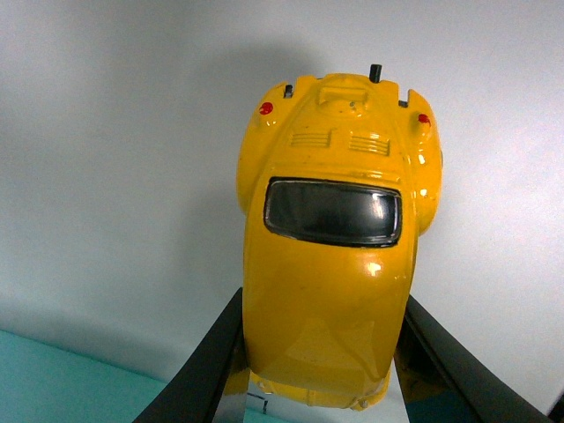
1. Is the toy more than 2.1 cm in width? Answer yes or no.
Yes.
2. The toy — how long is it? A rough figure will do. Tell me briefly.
Taking its longest dimension, the toy measures about 8 cm.
